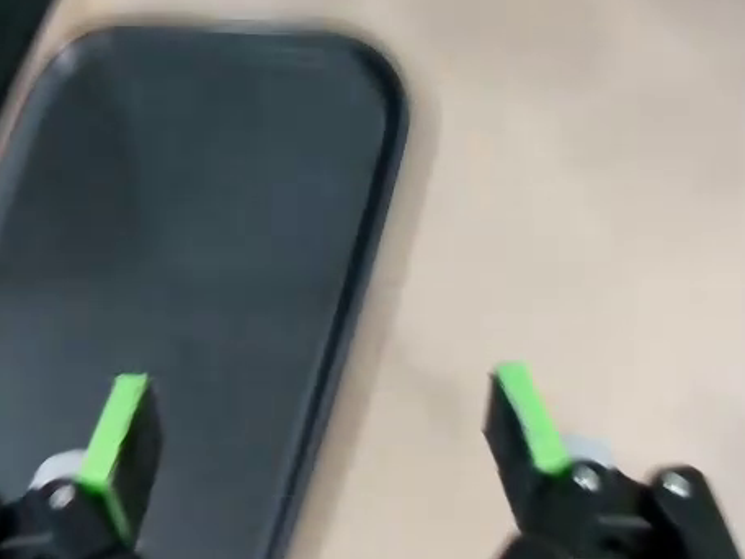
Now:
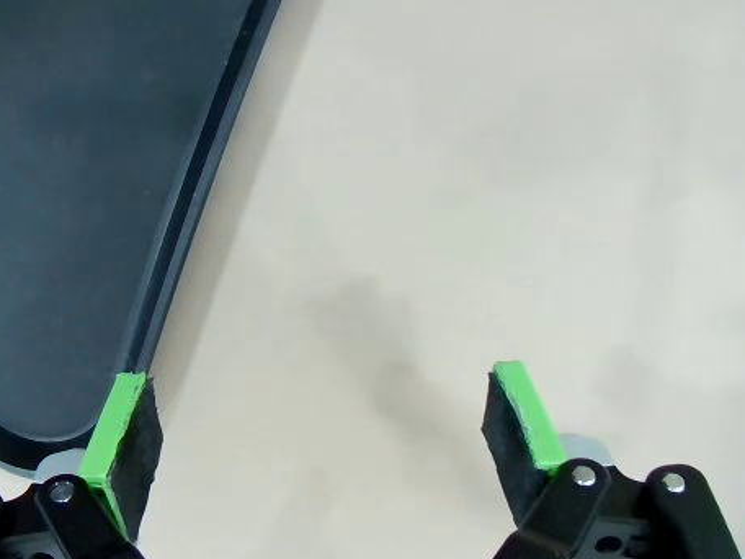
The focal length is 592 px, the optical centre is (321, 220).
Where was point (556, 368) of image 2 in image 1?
hidden
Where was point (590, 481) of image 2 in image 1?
on the gripper
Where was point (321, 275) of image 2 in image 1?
[431, 483]
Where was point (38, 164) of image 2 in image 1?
[181, 396]
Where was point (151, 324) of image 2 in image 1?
[286, 530]
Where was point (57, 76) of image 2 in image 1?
[192, 321]
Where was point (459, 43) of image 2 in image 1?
[535, 268]
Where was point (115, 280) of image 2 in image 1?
[254, 493]
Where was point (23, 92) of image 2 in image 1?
[163, 335]
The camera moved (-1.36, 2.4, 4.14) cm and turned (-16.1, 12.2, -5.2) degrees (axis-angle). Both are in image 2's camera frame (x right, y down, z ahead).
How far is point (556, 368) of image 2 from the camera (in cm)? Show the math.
Same point in image 1: hidden, so can't triangulate
Depth by eye ≈ 21.8 cm
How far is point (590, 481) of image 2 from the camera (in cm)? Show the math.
Same point in image 1: it moves with the camera, so can't triangulate
Depth by eye ≈ 8.8 cm
